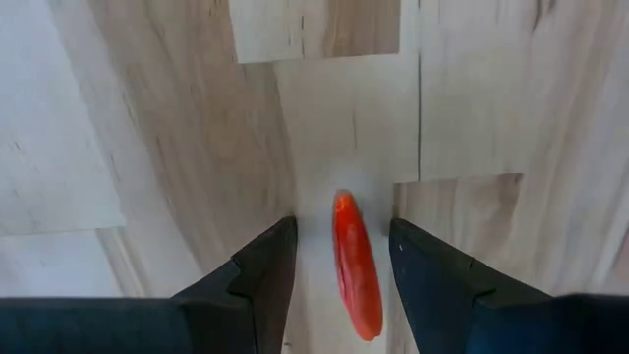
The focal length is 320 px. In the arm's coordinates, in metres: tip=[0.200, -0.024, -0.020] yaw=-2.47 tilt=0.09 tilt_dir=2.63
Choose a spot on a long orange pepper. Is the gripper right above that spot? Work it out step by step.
Long orange pepper: at (357, 274)
Where the gripper would land: (346, 235)
Gap right in the image ~ 0.003 m
Gap up in the image ~ -0.010 m
Image right, in the arm's axes = (cos(yaw), sin(yaw)) = (cos(-2.47), sin(-2.47)) = (-0.783, -0.622)
Image up, in the arm's axes = (-sin(yaw), cos(yaw)) = (0.622, -0.783)
Move = gap right * image right + gap up * image up = 0.003 * (-0.783, -0.622) + (-0.010) * (0.622, -0.783) = (-0.009, 0.006) m
Goal = tip + move = (0.200, -0.024) + (-0.009, 0.006) = (0.191, -0.018) m
Length of the move = sqrt((-0.009)**2 + 0.006**2) = 0.011 m
Lined up (within 0.02 m)? 0.011 < 0.02, so yes
